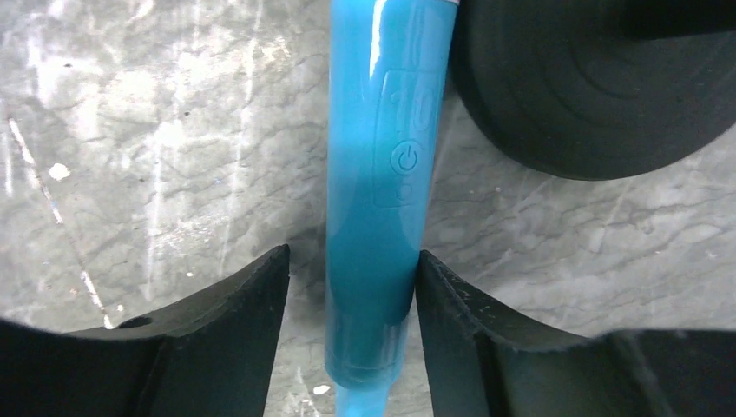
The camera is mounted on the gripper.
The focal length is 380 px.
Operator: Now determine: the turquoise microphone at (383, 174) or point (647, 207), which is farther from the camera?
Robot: Point (647, 207)
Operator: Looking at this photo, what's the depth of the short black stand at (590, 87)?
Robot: 11.7 cm
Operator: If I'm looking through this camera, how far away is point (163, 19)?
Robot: 12.2 cm
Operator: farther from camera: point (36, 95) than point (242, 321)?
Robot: Yes
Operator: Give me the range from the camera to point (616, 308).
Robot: 16.7 cm
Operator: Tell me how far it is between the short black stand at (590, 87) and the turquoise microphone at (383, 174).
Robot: 7.2 cm
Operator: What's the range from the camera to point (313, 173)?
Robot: 14.2 cm
